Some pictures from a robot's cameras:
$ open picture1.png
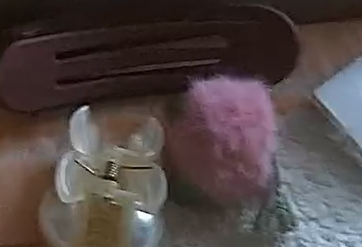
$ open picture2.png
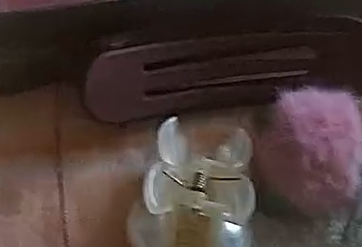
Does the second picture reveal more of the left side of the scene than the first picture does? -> yes
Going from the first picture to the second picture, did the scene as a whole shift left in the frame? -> no
